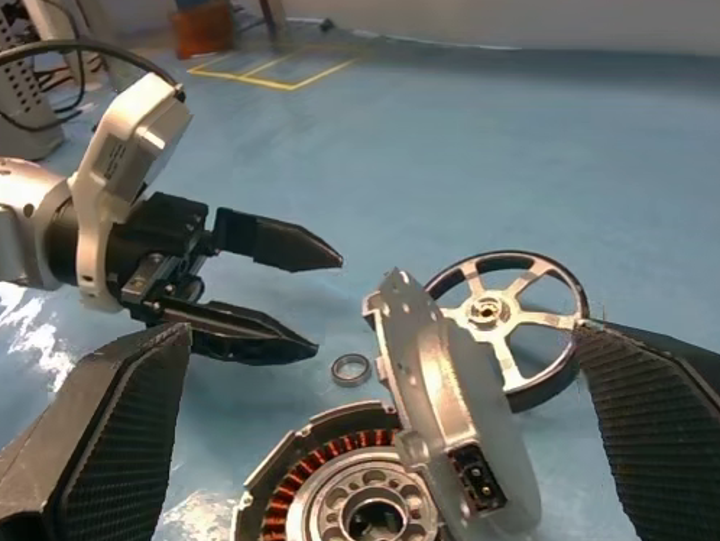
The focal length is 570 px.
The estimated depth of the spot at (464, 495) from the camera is thirteen centimetres.
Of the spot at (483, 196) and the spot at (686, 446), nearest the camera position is the spot at (686, 446).
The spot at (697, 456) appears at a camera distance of seven centimetres.
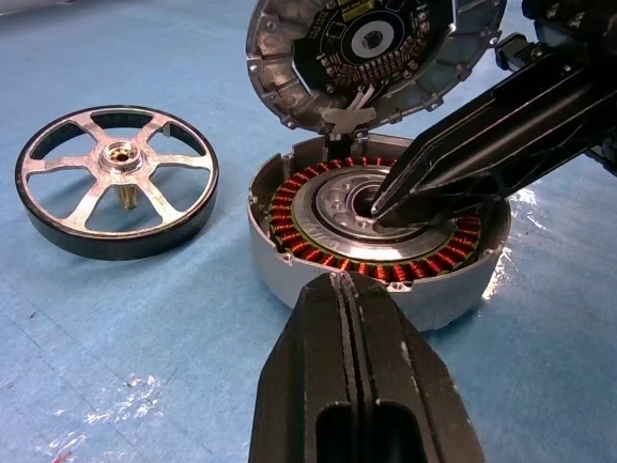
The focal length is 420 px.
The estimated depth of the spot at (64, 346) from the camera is fourteen centimetres.
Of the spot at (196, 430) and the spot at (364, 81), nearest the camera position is the spot at (196, 430).
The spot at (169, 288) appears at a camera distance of sixteen centimetres.
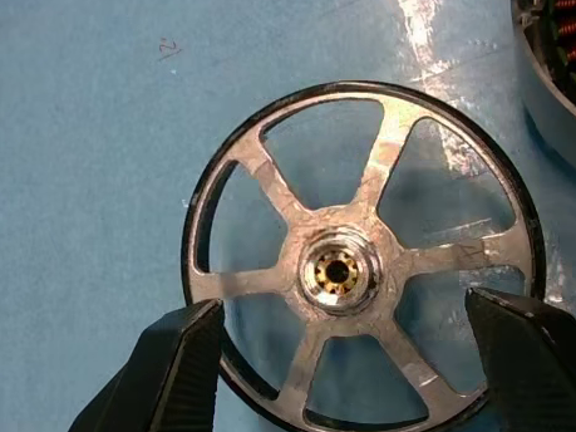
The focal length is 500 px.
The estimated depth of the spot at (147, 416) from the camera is six centimetres.
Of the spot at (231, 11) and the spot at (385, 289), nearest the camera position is the spot at (385, 289).
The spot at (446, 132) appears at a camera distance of fourteen centimetres.
